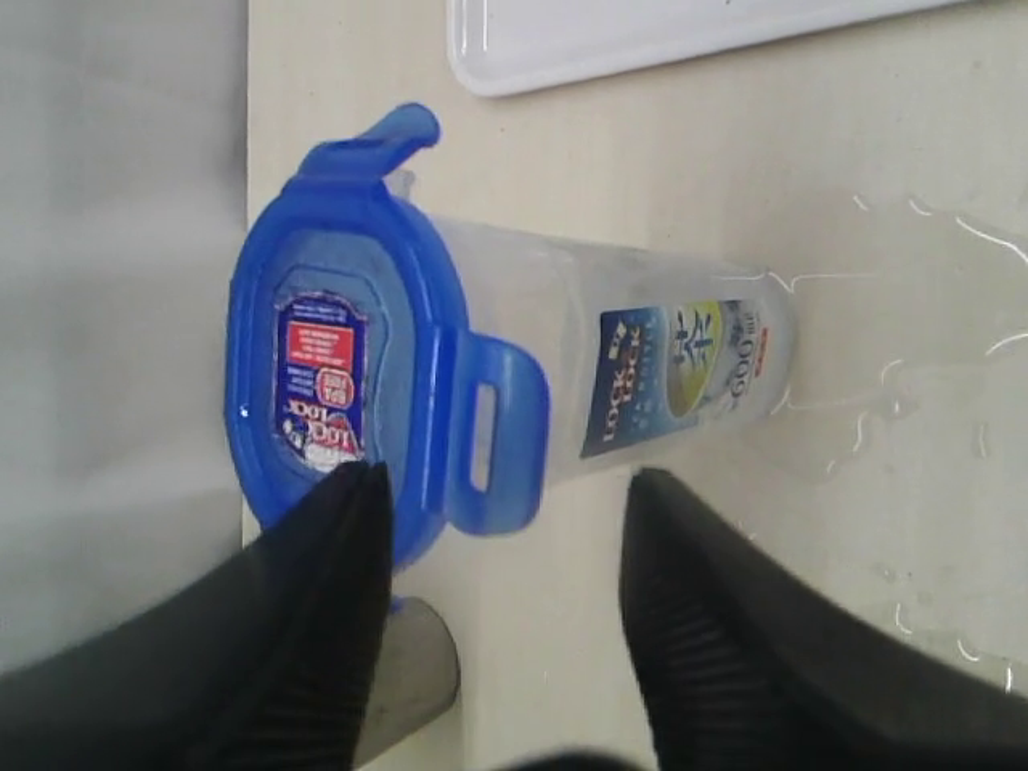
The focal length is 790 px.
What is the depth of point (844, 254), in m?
0.260
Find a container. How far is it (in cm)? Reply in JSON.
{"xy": [493, 362], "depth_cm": 13.9}
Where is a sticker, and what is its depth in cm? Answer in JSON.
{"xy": [318, 330], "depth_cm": 16.6}
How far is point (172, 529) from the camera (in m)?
0.519
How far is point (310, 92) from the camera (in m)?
0.473
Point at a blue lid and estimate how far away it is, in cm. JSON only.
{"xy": [355, 360], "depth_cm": 15.8}
